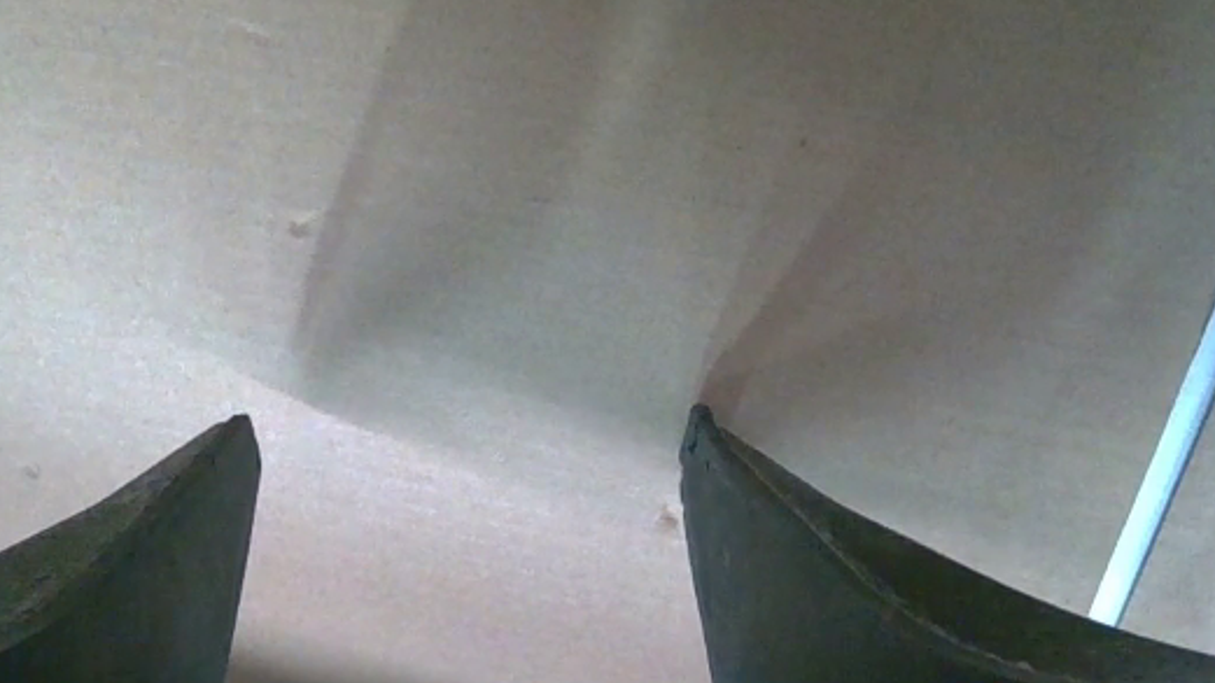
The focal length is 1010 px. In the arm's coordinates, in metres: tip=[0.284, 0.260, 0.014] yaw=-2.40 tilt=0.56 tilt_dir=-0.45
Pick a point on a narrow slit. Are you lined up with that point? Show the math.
Narrow slit: at (1181, 444)
Spot straight below the gripper: (474, 429)
Gap right in the image ≈ 0.095 m
Gap up in the image ≈ 0.008 m
Image right, in the arm's axes = (cos(yaw), sin(yaw)) = (cos(-2.40), sin(-2.40)) = (-0.737, -0.675)
Image up, in the arm's axes = (-sin(yaw), cos(yaw)) = (0.675, -0.737)
Move = gap right · image right + gap up · image up = 0.095 · (-0.737, -0.675) + 0.008 · (0.675, -0.737) = (-0.065, -0.070) m
New position = tip + move = (0.284, 0.260) + (-0.065, -0.070) = (0.219, 0.190) m
Distance to move = √((-0.065)² + (-0.070)²) = 0.096 m
Lined up (within 0.02 m)? 0.096 ≥ 0.02, so no
